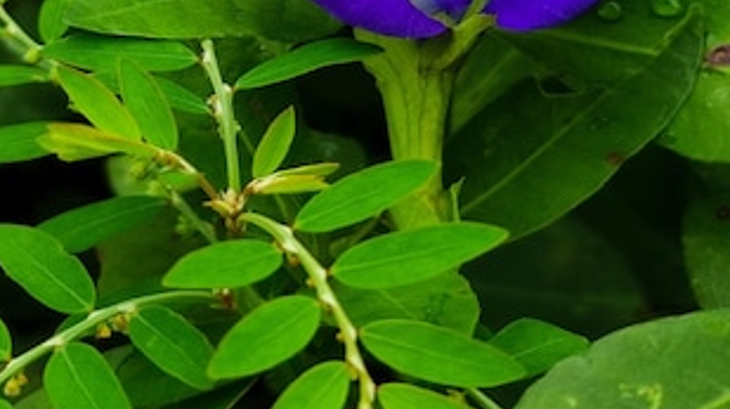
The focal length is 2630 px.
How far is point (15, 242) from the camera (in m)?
0.21
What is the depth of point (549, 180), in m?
0.23
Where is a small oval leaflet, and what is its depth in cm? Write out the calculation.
Location: (414, 254)
Endpoints: (334, 273), (506, 232)
Size in the image = sqrt((506 - 334)**2 + (273 - 232)**2) = 177 px
True size ~ 1.4 cm
Distance = focal length * true size / size in the image = 2630 * 1.4 / 177 = 20.8 cm
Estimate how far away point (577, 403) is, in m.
0.20
